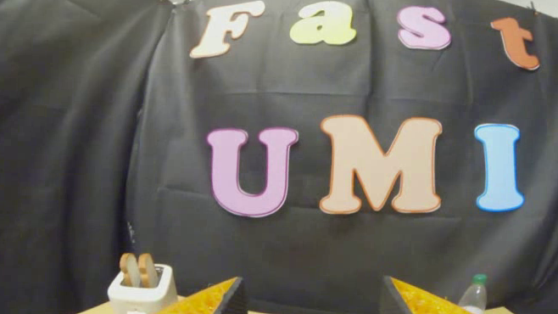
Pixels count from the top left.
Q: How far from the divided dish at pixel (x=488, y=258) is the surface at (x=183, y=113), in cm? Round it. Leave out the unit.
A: no divided dish in view
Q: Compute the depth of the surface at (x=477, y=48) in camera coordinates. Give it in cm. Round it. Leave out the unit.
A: 73
